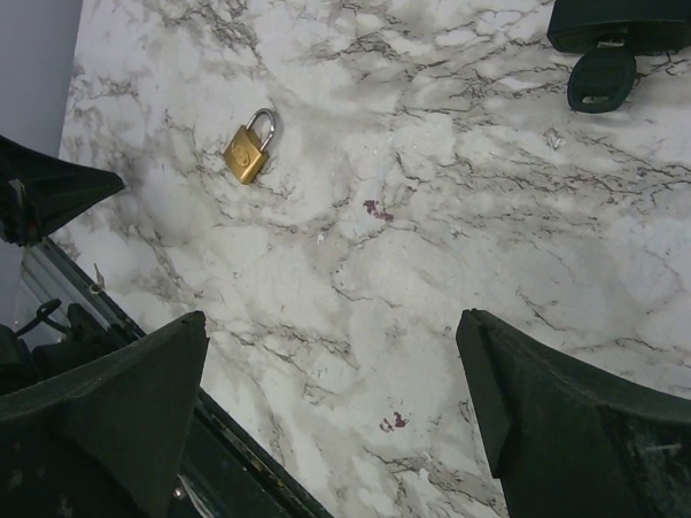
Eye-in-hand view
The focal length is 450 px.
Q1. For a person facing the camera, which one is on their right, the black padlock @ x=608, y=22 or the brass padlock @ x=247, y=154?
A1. The brass padlock.

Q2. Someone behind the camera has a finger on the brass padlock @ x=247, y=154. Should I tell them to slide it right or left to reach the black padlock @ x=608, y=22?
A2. Right.

